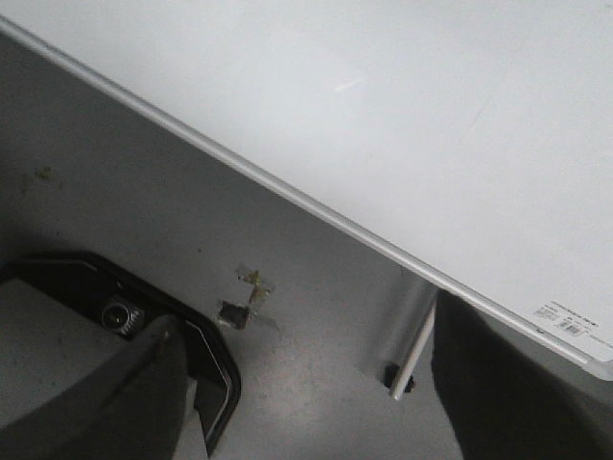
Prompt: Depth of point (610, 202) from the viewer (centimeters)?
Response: 33.7 cm

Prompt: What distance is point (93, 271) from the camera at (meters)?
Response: 0.969 m

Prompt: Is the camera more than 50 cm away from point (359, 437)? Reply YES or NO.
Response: YES

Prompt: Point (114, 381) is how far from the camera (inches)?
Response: 3.3 in

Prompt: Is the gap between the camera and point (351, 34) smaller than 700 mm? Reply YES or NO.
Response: YES

